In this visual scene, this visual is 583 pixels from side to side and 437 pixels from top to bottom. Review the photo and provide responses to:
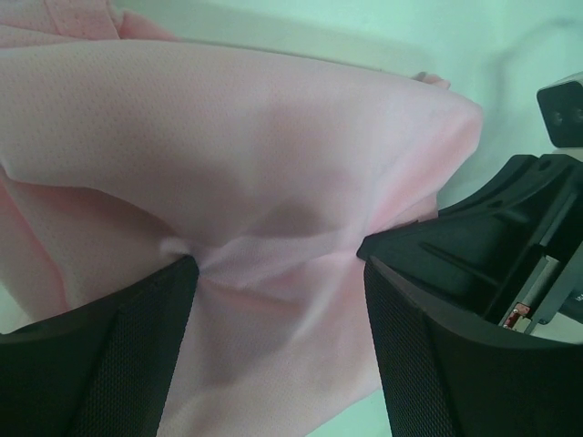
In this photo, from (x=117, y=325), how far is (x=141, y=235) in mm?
49

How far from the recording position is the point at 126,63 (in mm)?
106

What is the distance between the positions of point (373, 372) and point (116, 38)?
0.200 metres

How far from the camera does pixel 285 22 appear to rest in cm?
14.1

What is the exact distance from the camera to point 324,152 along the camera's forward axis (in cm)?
15.0

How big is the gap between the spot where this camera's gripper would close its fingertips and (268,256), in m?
0.011

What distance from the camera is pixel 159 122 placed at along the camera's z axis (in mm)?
113

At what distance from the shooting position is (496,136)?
0.298 m

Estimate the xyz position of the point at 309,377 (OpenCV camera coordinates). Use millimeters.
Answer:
(9, 79, 180)

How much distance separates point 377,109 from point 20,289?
15.0 centimetres

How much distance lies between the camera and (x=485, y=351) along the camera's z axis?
57 millimetres

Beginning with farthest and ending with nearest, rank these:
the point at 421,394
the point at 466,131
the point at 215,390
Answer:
the point at 466,131
the point at 215,390
the point at 421,394

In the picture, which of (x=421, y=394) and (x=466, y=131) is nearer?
(x=421, y=394)

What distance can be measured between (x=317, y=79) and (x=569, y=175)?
5.61 inches

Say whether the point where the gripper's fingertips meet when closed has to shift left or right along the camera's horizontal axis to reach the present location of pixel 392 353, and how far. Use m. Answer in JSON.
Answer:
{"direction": "right", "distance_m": 0.036}

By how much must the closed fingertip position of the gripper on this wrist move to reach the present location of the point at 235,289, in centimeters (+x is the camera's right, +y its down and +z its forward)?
(-1.9, 1.3, 1.0)

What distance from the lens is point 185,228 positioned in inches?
5.32

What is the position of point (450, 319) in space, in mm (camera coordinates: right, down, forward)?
(37, 23, 83)

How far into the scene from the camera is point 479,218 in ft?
0.645

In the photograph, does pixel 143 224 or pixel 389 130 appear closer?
pixel 143 224

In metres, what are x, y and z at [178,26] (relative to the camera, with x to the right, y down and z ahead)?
(-0.038, -0.065, 0.119)

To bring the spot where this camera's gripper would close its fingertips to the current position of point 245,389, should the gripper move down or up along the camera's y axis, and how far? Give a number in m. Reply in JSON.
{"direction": "down", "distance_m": 0.060}

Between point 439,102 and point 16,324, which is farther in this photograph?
point 439,102

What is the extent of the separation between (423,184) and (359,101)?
2.55 inches

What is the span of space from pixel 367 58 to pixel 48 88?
0.450 ft

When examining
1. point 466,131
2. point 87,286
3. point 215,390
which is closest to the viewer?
point 87,286

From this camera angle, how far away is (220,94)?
12.2 centimetres
